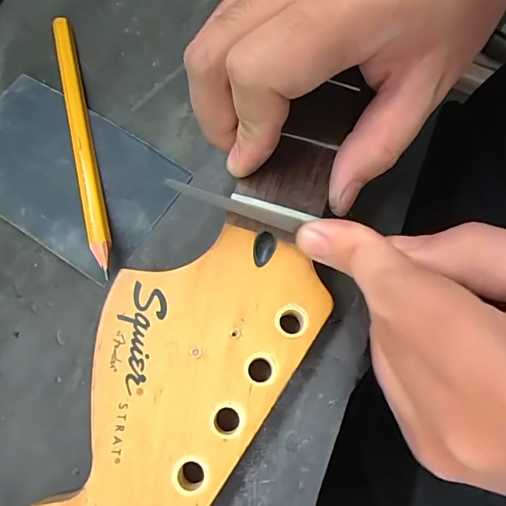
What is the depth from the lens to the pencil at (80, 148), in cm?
21.4
